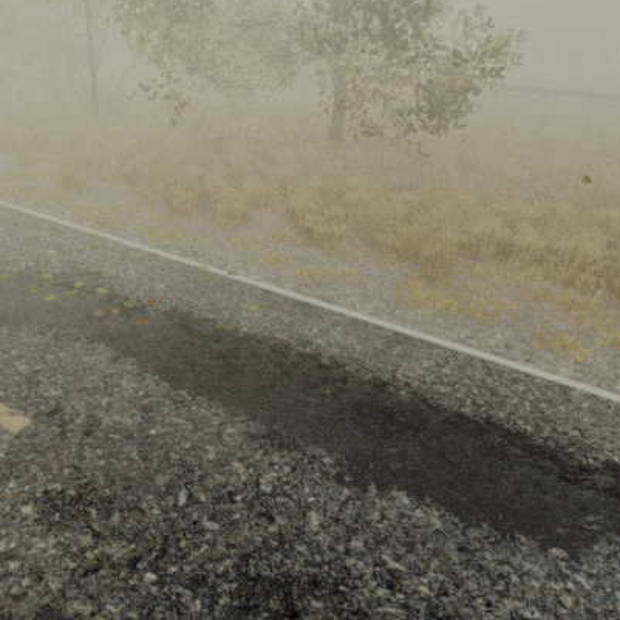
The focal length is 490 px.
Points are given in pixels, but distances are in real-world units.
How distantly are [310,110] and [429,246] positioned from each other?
12.4 meters

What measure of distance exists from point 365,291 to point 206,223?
3.27 metres

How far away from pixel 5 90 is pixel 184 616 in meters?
21.2

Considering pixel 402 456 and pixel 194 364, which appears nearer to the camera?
pixel 402 456

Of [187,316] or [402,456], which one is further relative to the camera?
[187,316]

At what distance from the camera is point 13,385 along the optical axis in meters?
4.13

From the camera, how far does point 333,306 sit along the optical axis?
636 cm

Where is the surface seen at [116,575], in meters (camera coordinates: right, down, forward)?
(-1.18, 1.62, 2.80)

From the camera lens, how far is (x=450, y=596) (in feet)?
10.0

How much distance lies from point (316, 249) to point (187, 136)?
24.9 ft

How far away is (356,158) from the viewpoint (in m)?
13.6

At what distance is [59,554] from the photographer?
2.86 meters

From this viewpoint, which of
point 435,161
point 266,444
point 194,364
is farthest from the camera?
point 435,161

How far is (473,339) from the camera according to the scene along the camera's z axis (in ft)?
20.6

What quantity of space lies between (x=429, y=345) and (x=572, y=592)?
9.57 ft

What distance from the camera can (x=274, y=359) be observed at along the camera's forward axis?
16.6ft

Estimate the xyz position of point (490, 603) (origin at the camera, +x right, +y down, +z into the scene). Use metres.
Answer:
(1.07, 1.78, 3.05)

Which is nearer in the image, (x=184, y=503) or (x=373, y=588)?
(x=373, y=588)

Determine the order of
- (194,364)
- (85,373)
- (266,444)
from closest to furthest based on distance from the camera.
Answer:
(266,444)
(85,373)
(194,364)

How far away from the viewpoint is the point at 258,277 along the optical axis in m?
7.17

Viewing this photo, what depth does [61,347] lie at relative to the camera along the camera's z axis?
4.73 m

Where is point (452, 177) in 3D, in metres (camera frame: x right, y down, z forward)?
(3.40, -3.25, 13.00)
